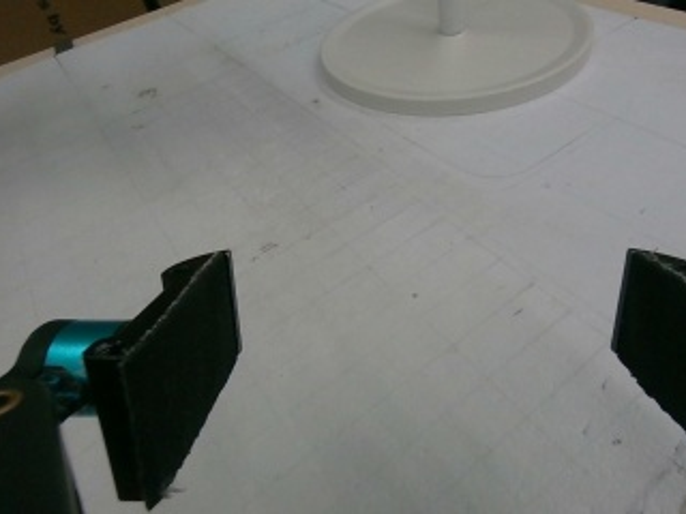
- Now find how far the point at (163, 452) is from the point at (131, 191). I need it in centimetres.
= 26
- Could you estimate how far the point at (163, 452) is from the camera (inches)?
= 3
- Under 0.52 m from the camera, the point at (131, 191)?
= Yes
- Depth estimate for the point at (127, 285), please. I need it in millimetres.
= 242
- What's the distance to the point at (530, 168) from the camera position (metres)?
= 0.25
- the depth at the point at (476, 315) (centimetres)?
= 19
